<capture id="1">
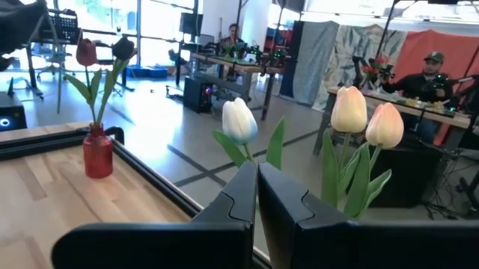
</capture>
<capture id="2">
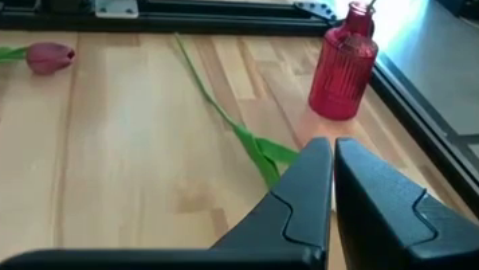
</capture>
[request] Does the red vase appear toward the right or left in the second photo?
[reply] right
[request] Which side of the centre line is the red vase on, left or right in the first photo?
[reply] left
